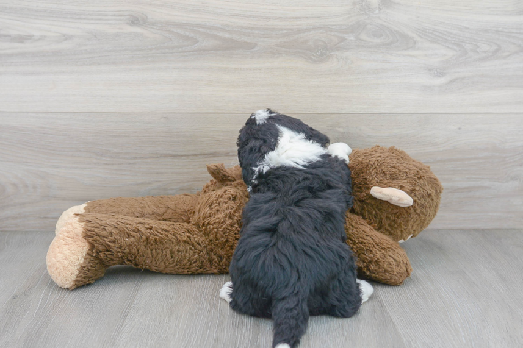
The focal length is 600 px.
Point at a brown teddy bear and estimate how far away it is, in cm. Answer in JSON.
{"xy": [220, 225], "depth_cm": 81.1}
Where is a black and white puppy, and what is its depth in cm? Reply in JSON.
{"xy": [293, 230], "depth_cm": 72.3}
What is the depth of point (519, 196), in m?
1.035
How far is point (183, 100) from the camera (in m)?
0.939
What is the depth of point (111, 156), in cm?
96.3
